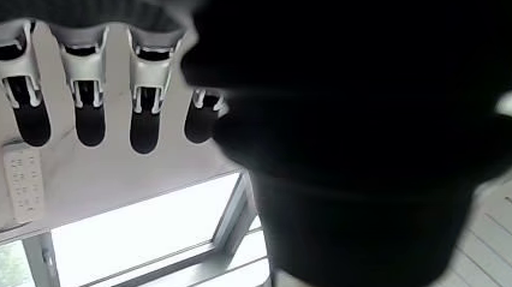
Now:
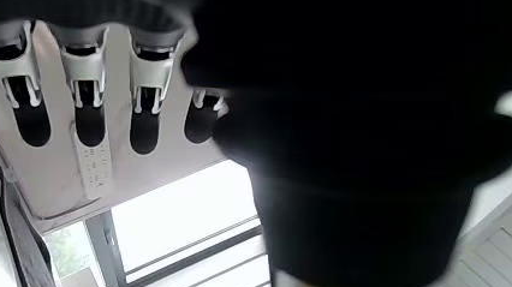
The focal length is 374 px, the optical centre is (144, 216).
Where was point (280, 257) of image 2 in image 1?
on the gripper
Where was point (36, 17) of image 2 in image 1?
on the gripper
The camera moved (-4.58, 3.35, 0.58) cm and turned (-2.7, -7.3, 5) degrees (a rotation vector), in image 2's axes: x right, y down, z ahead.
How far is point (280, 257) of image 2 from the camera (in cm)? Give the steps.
In image 1: it moves with the camera, so can't triangulate
Estimated depth ≈ 5.7 cm
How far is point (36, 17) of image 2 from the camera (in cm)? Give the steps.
In image 1: it moves with the camera, so can't triangulate
Estimated depth ≈ 7.9 cm
